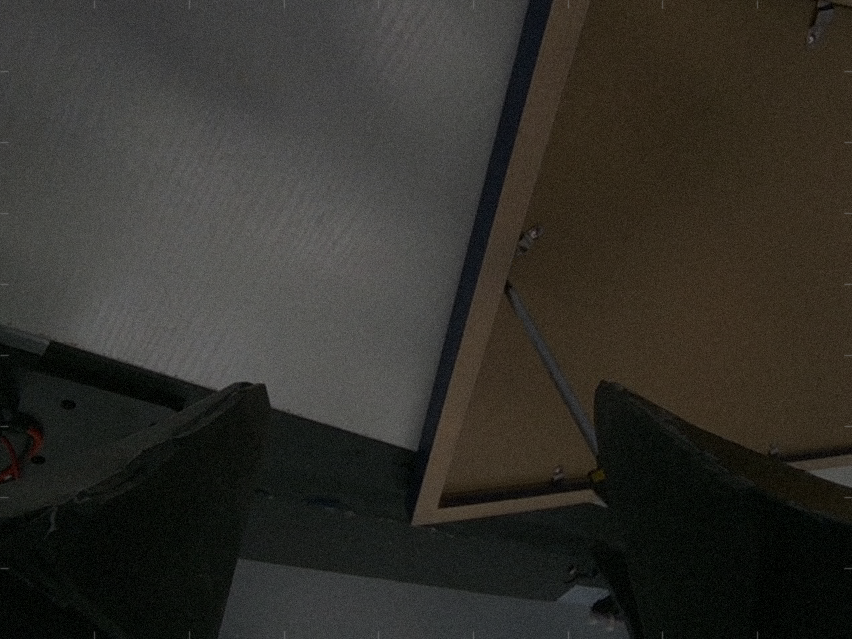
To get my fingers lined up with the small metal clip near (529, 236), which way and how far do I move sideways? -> right by 0.046 m
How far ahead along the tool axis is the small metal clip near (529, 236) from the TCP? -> 0.125 m
